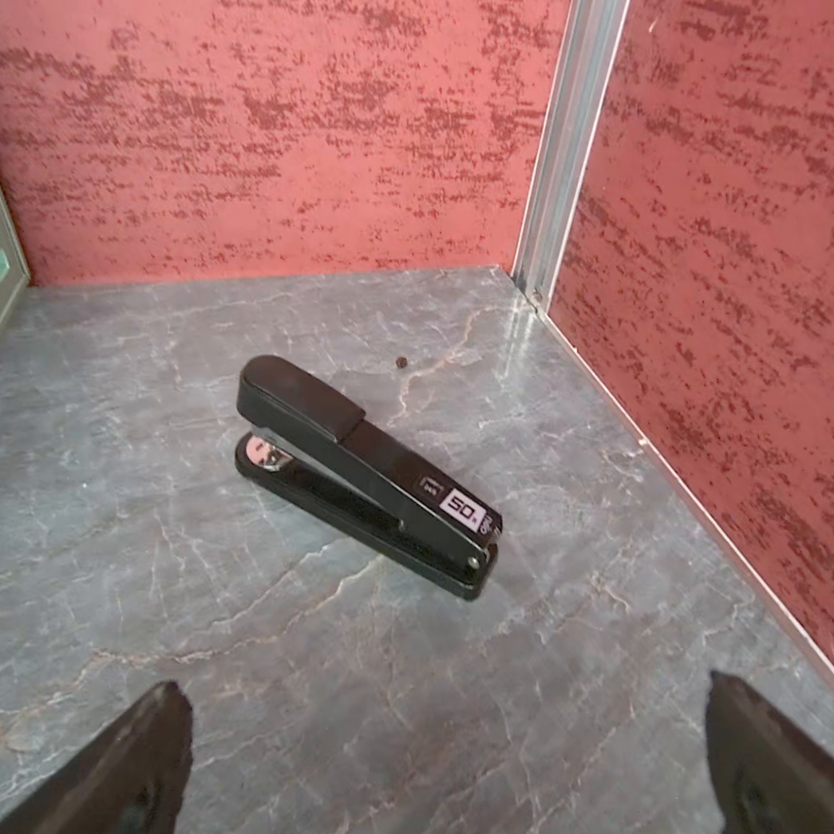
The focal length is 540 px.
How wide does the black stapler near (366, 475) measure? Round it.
5 centimetres.
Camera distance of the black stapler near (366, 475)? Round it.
25 centimetres.
